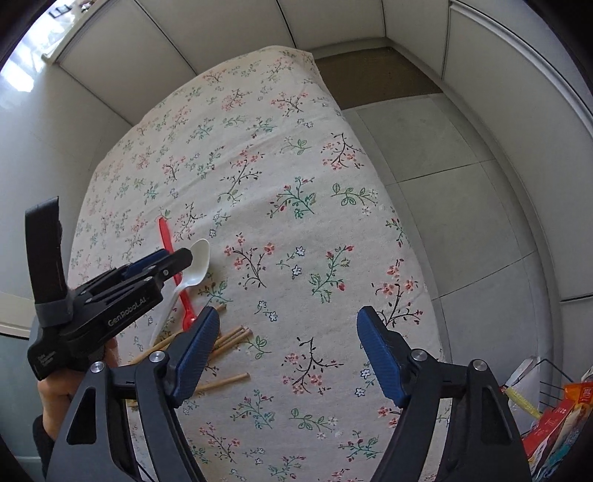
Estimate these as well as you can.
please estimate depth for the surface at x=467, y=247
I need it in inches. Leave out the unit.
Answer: 16.9
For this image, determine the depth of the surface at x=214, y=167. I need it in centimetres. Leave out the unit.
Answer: 27.2
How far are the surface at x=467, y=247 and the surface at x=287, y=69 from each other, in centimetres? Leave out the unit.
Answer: 54.3
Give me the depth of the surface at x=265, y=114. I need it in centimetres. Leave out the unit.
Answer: 27.1
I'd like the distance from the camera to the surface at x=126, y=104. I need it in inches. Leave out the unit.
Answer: 25.2
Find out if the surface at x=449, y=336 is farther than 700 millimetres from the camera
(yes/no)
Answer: No.
